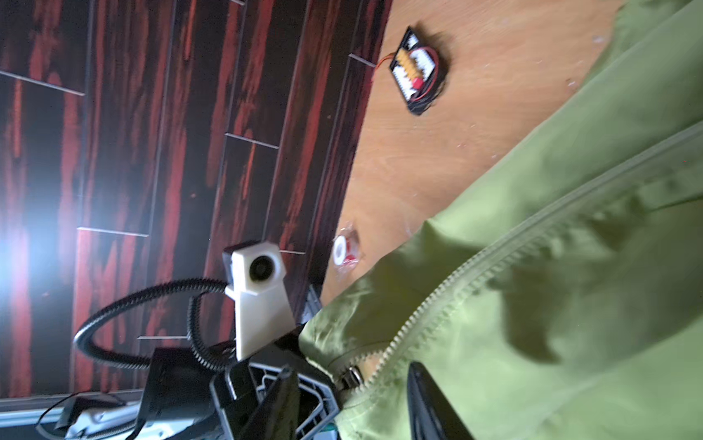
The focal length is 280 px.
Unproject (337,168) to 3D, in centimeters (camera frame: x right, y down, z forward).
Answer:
(-3.5, -12.0, 69.1)

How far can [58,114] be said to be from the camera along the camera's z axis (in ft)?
1.543

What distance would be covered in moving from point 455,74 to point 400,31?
0.698 feet

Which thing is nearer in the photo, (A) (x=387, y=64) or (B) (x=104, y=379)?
(A) (x=387, y=64)

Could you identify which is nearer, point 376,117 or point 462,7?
point 462,7

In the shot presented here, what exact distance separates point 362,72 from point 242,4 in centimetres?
27.3

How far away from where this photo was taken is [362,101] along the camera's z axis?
2.200ft

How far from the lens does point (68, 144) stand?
0.486m

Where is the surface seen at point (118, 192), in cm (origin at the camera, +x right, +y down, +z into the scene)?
(-45.5, -5.0, 53.2)

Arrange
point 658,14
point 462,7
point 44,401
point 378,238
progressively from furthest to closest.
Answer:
point 44,401 → point 378,238 → point 462,7 → point 658,14

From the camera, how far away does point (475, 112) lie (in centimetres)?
32.3

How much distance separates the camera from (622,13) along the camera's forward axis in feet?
0.599

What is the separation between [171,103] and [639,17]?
640mm

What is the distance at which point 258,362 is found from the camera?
0.191 meters

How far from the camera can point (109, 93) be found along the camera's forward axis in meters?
0.489

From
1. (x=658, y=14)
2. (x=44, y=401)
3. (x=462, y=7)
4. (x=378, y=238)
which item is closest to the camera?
(x=658, y=14)

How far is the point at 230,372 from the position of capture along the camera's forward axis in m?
0.192

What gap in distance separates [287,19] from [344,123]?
0.228 meters

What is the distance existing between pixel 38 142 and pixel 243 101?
0.349 m

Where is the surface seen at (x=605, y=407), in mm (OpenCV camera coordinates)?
(150, 104, 165)

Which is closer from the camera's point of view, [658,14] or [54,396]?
[658,14]

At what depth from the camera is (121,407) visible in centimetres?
32.1

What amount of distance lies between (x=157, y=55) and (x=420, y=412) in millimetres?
656
